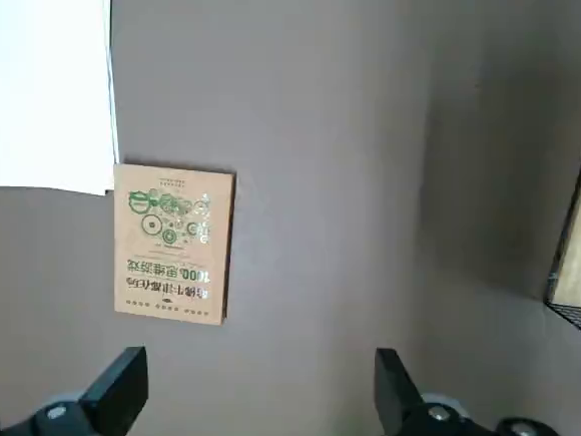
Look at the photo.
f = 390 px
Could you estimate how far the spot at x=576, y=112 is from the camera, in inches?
It's roughly 20 inches from the lens.
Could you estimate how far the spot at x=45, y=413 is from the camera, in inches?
It's roughly 4 inches from the lens.
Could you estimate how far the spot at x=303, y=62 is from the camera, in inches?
It's roughly 21 inches from the lens.
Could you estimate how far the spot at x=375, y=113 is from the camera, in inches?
It's roughly 21 inches from the lens.
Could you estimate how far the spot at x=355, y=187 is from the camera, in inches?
It's roughly 22 inches from the lens.
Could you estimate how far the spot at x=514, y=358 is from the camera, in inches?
It's roughly 23 inches from the lens.
